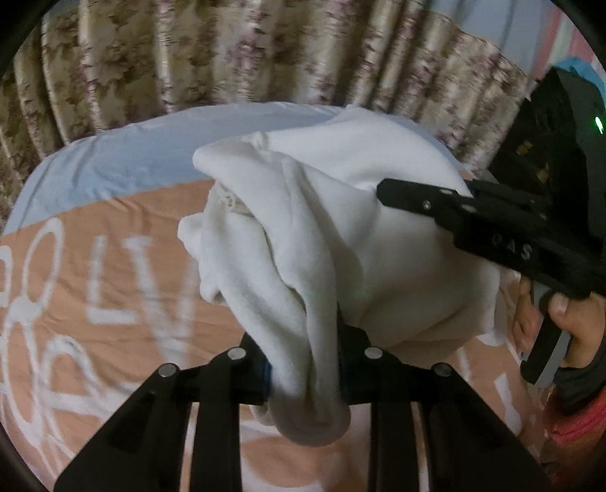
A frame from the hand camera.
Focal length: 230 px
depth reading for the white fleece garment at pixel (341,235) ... 0.123 meters
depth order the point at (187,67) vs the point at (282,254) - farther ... The point at (187,67)
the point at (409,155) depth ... 0.130 meters
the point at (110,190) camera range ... 0.252 meters
